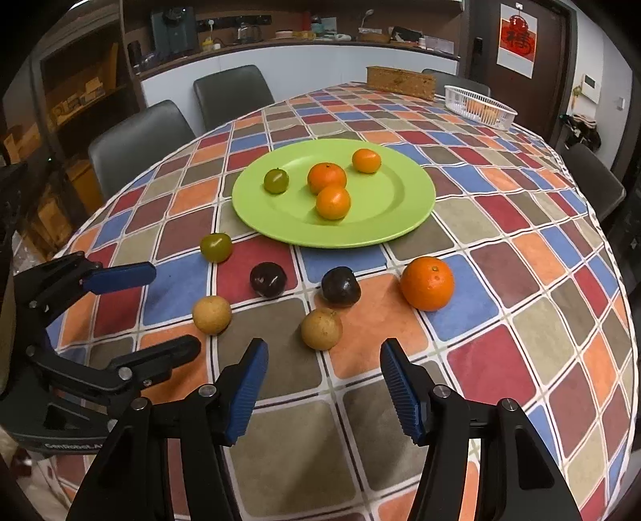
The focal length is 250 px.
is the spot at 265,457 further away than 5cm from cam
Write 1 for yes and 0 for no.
1
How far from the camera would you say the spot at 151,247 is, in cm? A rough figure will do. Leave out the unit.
23
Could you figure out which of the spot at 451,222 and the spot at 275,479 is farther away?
spot at 451,222
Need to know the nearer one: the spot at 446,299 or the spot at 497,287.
spot at 446,299
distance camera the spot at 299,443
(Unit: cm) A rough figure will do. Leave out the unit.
12
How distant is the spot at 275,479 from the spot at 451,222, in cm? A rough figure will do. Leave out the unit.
27
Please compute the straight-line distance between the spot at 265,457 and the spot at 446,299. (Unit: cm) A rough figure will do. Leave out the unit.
15
